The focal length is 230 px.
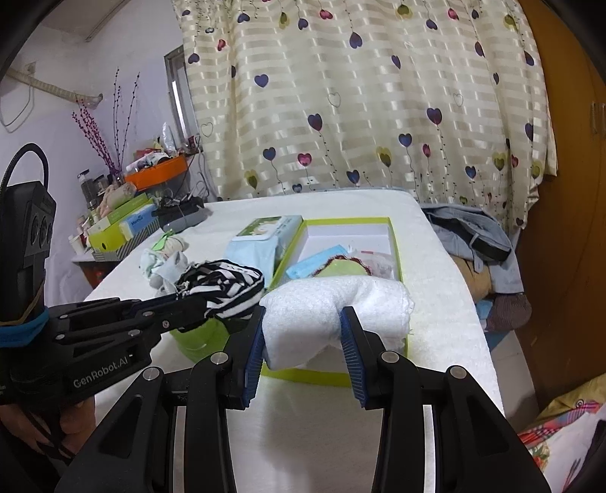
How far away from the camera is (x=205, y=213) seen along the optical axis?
66.3 cm

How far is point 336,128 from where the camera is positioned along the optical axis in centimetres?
65.2

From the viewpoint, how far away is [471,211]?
58.8 centimetres

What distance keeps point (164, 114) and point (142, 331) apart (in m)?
1.11

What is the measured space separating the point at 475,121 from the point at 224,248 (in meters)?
0.89

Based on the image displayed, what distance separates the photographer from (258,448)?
0.471ft

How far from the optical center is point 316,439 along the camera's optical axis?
0.15m

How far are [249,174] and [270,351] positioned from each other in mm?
777

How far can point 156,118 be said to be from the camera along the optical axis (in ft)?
2.61

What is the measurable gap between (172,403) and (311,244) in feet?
1.16

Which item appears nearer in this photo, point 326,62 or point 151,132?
point 326,62

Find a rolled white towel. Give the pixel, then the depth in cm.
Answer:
(333, 311), 10.9 cm

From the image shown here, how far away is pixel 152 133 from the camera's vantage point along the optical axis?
2.733 ft

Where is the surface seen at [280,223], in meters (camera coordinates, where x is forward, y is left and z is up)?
(0.351, 0.032, 0.046)

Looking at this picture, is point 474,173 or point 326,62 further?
point 474,173

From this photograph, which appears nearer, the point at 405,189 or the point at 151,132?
the point at 405,189

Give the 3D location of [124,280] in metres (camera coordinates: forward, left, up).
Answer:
(0.428, 0.412, -0.060)

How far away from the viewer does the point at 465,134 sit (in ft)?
1.89
